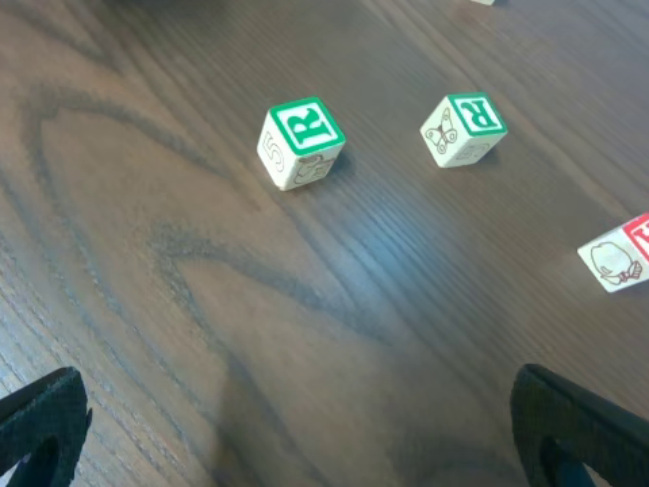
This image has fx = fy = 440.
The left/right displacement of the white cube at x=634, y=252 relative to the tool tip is 18.1 cm to the right.
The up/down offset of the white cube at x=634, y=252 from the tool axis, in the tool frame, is 3.0 cm down.
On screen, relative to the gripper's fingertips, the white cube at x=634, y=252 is higher.
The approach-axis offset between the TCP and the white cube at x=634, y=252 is 13.7 cm.
